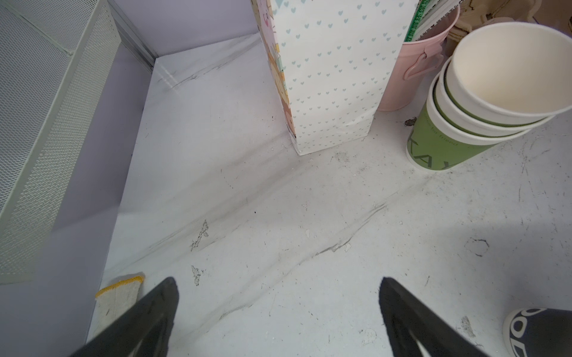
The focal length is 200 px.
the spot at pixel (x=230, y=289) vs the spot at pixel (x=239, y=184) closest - The spot at pixel (x=230, y=289).
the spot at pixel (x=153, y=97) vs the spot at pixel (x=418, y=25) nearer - The spot at pixel (x=418, y=25).
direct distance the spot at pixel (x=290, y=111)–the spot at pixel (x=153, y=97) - 384mm.
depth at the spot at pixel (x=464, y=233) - 248mm.
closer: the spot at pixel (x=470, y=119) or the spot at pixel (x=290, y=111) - The spot at pixel (x=470, y=119).
